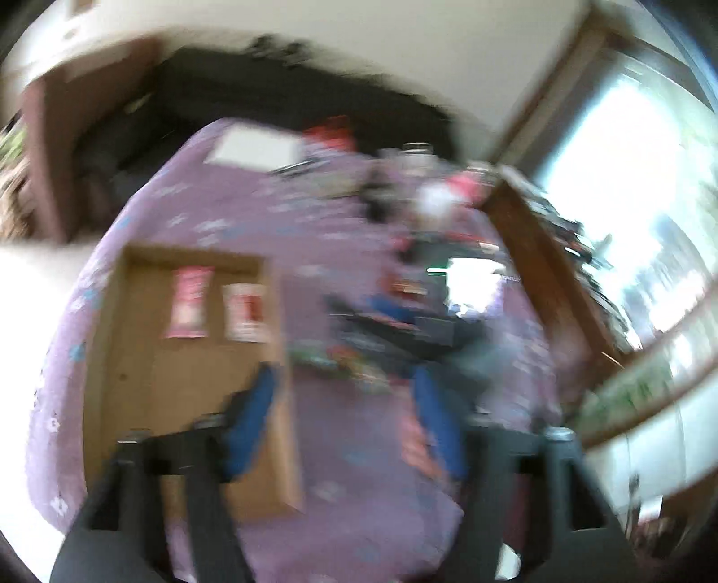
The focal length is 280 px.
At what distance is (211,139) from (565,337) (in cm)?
133.6

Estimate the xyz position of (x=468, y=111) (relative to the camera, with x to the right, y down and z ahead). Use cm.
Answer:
(81.5, -122.0, 142.5)

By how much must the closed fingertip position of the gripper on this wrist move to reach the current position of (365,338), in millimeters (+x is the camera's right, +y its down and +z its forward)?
(14, -4, 63)

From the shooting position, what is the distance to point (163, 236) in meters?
0.32

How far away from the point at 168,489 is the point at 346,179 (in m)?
0.63

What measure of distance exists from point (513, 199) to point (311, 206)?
1249 mm

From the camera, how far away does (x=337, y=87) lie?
1166 mm

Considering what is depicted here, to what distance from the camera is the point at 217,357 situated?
0.27 meters

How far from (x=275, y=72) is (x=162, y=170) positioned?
3.677 feet

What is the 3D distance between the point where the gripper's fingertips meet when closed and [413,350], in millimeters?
62

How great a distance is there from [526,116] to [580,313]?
1221mm

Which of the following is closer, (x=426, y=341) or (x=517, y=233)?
(x=426, y=341)

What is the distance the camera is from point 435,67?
47.16 inches

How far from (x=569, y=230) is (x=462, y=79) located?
1.15 m

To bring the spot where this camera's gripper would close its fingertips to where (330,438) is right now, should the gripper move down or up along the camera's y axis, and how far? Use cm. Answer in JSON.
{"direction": "down", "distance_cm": 12.0}

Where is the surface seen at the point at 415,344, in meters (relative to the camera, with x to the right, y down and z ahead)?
(0.045, 0.032, 0.173)

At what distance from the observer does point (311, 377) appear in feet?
1.00

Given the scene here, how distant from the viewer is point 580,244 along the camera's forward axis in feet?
3.00

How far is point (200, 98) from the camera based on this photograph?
100.8cm

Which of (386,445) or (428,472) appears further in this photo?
(386,445)

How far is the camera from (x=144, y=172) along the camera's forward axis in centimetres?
83.5

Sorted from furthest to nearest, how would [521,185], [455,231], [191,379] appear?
1. [521,185]
2. [455,231]
3. [191,379]

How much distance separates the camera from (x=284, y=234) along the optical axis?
0.42m

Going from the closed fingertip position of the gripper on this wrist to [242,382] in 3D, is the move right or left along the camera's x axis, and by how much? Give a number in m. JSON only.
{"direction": "left", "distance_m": 0.108}

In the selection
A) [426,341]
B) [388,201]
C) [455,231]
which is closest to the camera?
[426,341]

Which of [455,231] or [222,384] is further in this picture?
[455,231]

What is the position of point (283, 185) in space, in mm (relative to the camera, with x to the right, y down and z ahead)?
(-120, -208, 493)
